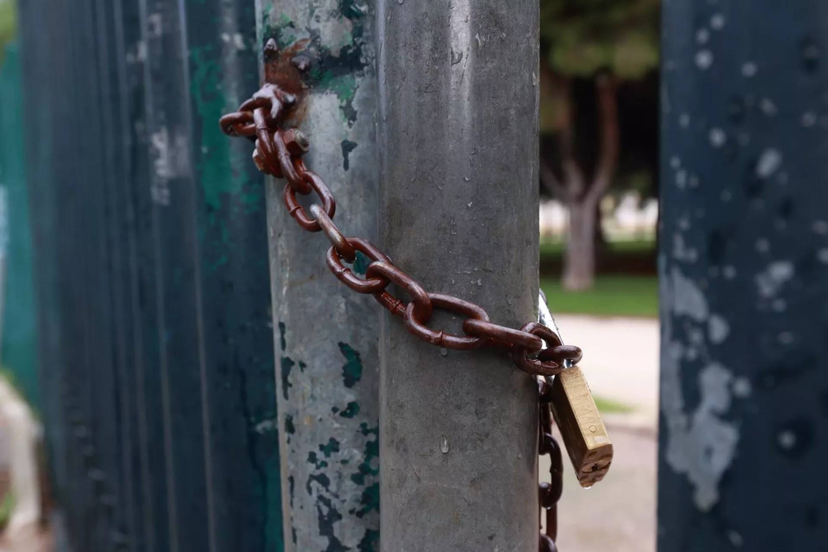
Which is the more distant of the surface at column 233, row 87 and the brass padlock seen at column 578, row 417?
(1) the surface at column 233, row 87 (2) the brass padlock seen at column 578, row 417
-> (1)
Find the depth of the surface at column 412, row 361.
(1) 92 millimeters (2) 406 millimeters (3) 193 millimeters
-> (2)
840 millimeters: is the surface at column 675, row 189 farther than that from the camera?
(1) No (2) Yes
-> (1)
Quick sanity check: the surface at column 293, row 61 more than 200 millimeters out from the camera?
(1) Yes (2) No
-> (1)
